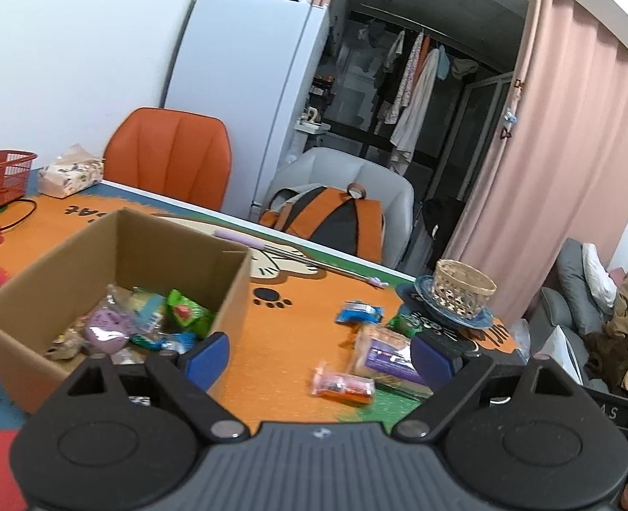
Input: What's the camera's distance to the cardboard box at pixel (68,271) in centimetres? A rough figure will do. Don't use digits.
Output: Twenty-one centimetres
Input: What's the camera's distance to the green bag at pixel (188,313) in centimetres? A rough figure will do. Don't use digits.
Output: Twenty-eight centimetres
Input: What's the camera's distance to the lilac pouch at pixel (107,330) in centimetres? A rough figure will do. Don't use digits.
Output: Twenty-two centimetres
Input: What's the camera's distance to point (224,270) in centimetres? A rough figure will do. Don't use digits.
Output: Thirty-one centimetres
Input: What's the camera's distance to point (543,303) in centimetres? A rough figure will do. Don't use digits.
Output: One hundred sixty-seven centimetres
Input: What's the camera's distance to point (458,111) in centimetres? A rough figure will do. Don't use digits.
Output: Two hundred eighty-five centimetres
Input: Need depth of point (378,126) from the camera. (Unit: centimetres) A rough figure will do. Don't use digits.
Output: Three hundred six centimetres
